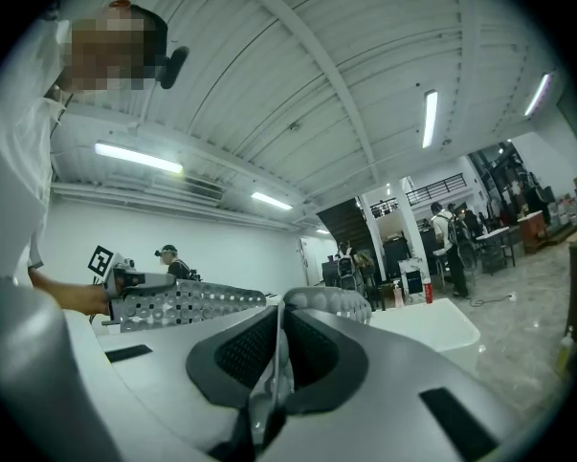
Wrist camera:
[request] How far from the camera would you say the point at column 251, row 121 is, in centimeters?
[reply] 149.9 cm
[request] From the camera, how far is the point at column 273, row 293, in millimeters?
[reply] 3835 mm
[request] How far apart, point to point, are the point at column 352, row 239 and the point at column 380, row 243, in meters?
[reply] 0.945 m
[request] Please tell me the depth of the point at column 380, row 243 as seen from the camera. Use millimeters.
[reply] 3432 mm
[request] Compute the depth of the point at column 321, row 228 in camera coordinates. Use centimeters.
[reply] 554.5 cm
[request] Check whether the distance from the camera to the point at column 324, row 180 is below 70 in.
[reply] nope
